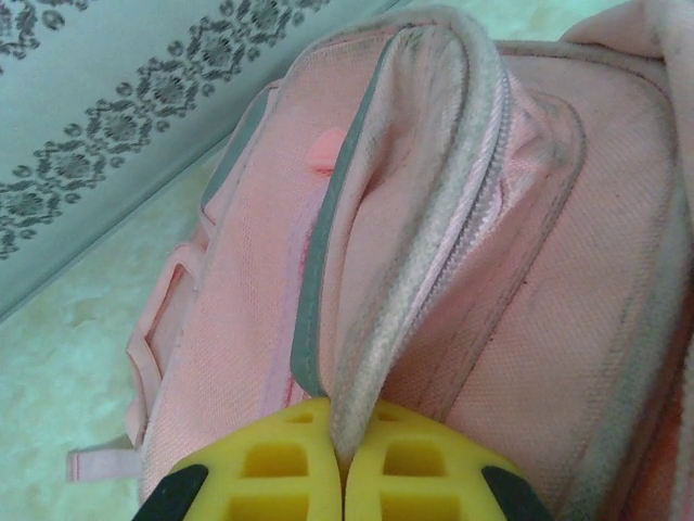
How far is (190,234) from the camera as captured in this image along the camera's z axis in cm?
44.2

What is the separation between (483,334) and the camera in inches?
3.97

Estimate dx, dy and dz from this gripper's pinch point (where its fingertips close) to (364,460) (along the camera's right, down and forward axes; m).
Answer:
(0.003, -0.004, -0.028)

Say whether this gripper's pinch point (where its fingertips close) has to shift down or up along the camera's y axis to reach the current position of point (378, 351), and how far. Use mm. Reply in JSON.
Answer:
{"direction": "up", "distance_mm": 19}

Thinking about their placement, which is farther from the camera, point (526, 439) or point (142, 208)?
point (142, 208)

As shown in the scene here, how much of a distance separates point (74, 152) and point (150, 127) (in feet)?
0.241

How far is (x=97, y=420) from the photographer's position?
408mm

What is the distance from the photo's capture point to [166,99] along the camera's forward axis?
414 mm

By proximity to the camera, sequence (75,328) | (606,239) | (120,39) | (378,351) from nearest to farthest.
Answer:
(378,351)
(606,239)
(120,39)
(75,328)

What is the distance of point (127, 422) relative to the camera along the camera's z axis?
1.258 ft

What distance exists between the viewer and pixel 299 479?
0.062 metres

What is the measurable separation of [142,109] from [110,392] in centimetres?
27.6

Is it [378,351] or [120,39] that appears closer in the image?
[378,351]

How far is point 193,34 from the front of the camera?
0.380 meters

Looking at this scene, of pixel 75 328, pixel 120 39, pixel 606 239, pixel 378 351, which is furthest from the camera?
pixel 75 328

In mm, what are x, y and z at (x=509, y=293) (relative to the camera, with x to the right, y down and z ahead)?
(41, 7, 103)

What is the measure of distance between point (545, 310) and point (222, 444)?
7.5 centimetres

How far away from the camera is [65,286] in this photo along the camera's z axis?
46.1cm

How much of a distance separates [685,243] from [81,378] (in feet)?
1.598

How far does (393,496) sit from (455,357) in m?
0.047

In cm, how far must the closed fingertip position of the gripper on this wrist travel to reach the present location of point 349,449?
2.5

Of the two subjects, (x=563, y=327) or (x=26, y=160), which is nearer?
(x=563, y=327)

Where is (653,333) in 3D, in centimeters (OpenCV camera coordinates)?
(6.4, 1.4, 8.6)

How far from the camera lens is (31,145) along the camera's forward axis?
371mm

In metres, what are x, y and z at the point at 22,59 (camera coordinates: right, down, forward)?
(-0.238, -0.154, 0.317)

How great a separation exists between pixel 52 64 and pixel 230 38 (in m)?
0.153

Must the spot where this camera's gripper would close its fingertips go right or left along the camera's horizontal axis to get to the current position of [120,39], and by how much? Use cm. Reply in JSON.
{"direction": "left", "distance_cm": 18.1}
